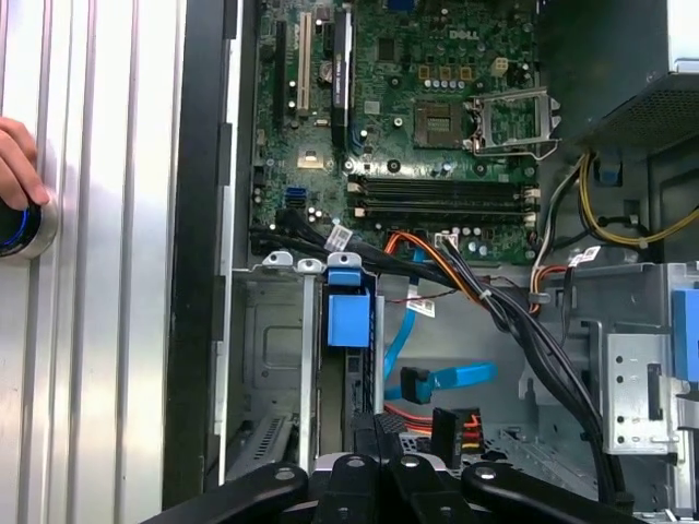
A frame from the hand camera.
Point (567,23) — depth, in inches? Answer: I'd say 13.5 inches.
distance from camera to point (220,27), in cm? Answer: Somewhere near 21.3 centimeters.
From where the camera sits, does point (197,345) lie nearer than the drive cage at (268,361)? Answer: Yes
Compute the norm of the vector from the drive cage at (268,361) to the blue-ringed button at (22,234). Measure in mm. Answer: My estimate is 228 millimeters.
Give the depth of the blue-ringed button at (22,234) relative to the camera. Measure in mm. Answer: Around 352 millimeters.
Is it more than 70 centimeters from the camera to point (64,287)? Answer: No
